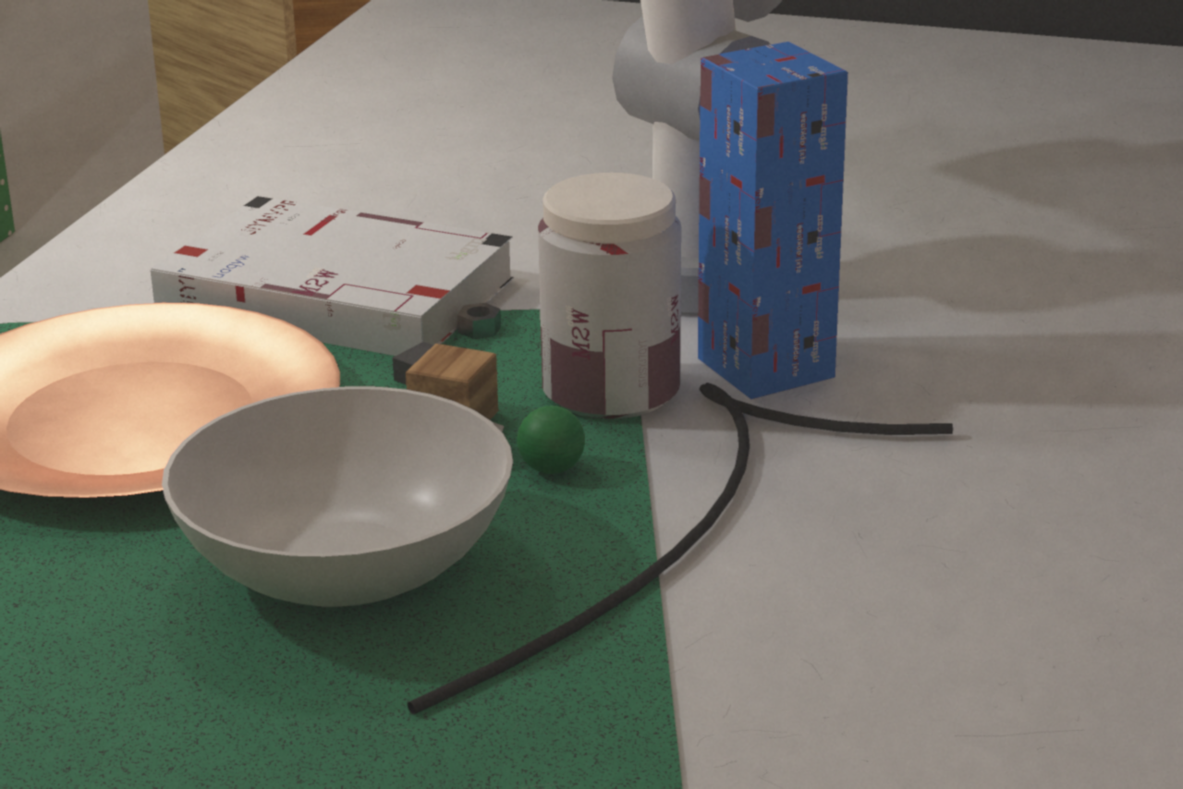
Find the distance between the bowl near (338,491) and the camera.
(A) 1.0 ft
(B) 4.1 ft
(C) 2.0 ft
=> (B)
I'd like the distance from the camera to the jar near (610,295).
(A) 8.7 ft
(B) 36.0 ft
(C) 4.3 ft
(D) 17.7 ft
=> (C)
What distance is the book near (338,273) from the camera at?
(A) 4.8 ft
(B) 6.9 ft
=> (A)
